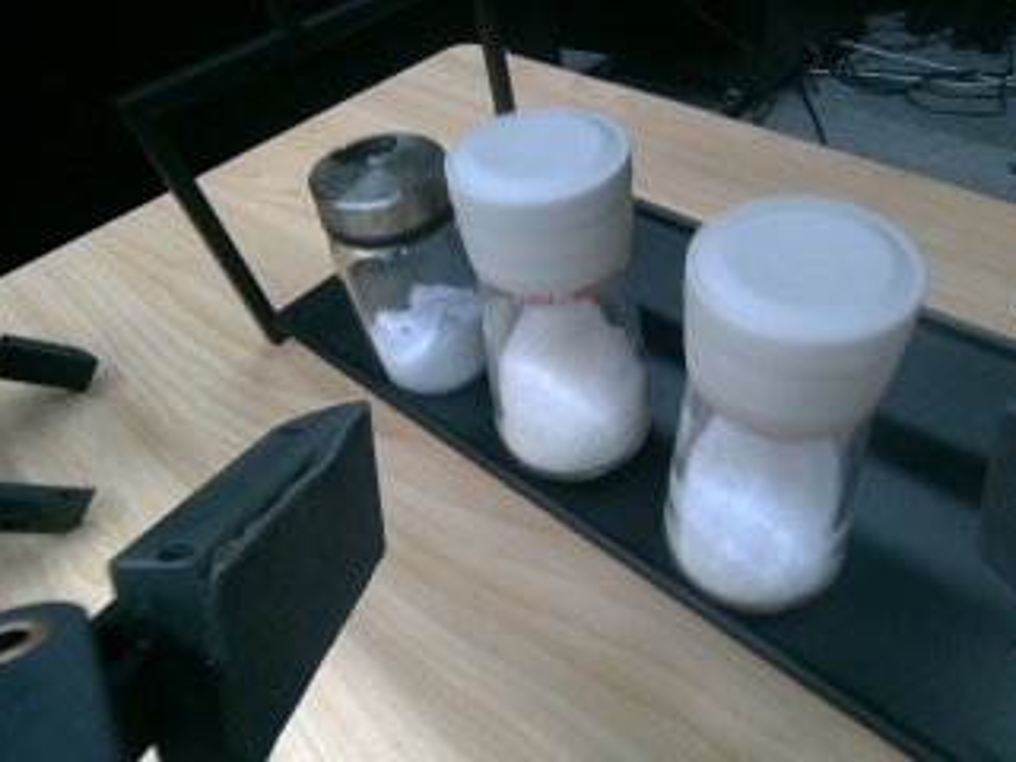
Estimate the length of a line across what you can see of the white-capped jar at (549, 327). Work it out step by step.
Real size ≈ 13.4 cm
Edges: (534, 109), (560, 476)
Size in pixels = √((560 - 534)² + (476 - 109)²) = 368 px
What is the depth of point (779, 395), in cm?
16.3
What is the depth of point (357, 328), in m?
0.35
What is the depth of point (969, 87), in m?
1.95
